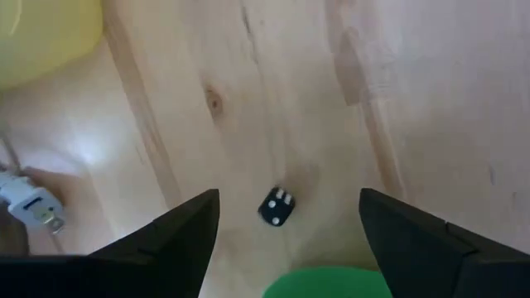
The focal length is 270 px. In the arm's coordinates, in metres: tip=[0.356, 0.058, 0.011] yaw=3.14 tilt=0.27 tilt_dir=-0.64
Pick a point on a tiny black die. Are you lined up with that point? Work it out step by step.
Tiny black die: at (277, 205)
Where the gripper would land: (298, 183)
Gap right in the image ≈ -0.008 m
Gap up in the image ≈ -0.008 m
Image right, in the arm's axes = (cos(yaw), sin(yaw)) = (cos(3.14), sin(3.14)) = (-1.000, 0.002)
Image up, in the arm's axes = (-sin(yaw), cos(yaw)) = (-0.002, -1.000)
Move = gap right × image right + gap up × image up = -0.008 × (-1.000, 0.002) + (-0.008) × (-0.002, -1.000) = (0.008, 0.008) m
Target = tip + move = (0.356, 0.058) + (0.008, 0.008) = (0.364, 0.066) m
Length of the move = √(0.008² + 0.008²) = 0.011 m
Lined up (within 0.02 m)? 0.011 < 0.02, so yes
